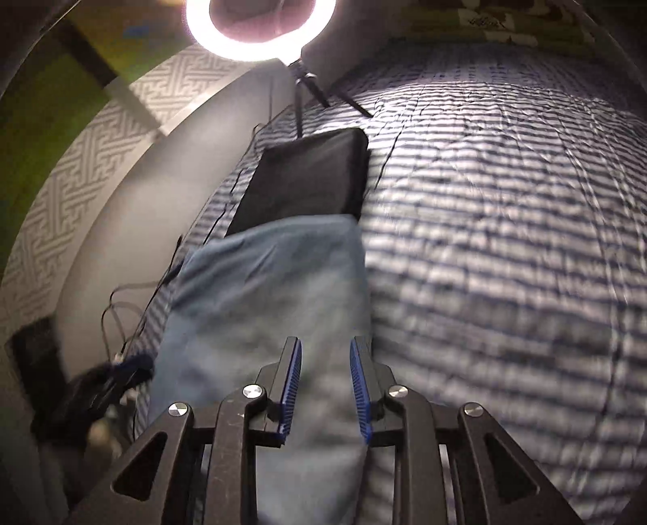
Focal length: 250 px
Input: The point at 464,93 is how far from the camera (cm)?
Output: 30.5
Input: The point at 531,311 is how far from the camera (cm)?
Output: 13.0
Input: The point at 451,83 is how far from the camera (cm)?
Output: 34.7
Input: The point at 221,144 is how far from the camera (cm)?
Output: 55.7
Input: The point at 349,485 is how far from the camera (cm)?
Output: 11.9
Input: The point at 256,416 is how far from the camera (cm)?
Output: 7.0
